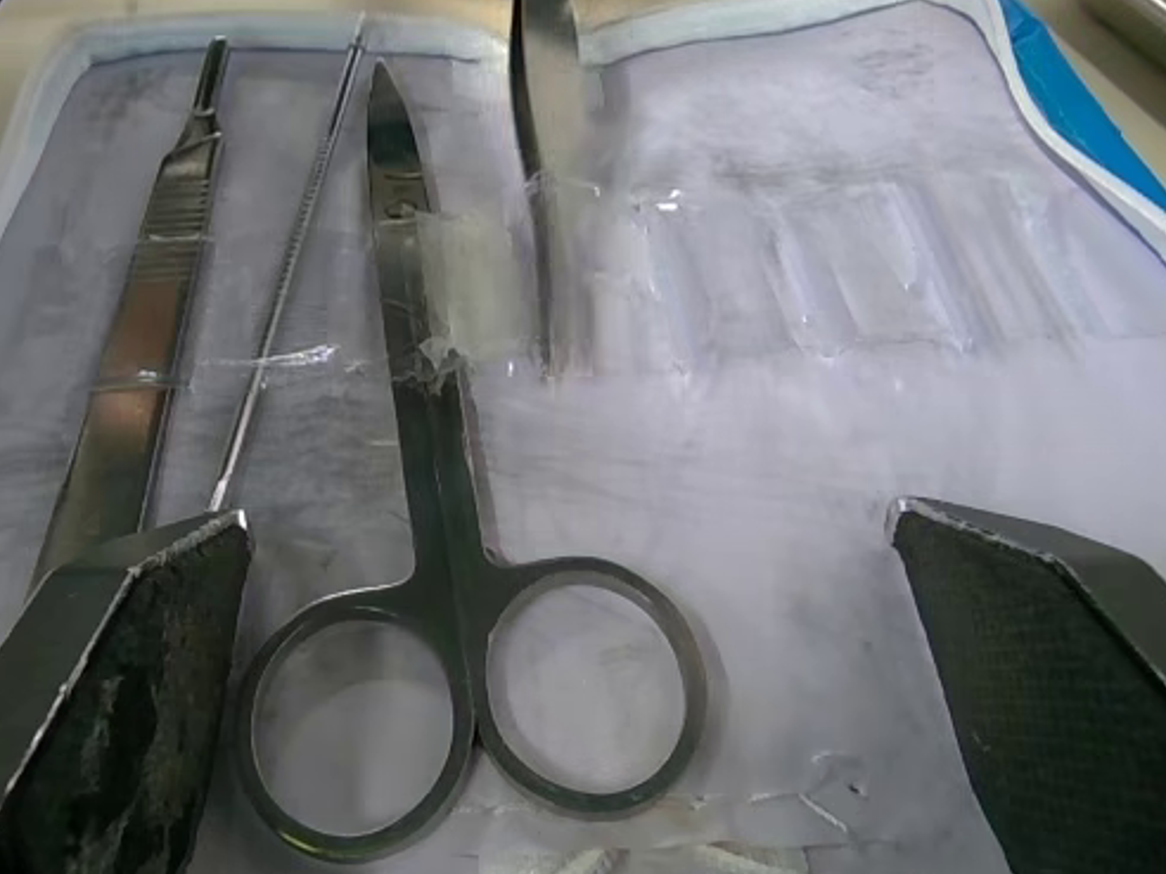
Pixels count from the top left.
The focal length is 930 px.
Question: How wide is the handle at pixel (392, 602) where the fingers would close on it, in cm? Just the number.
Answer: 2.4

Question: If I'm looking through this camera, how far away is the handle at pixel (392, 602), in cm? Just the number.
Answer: 10.0

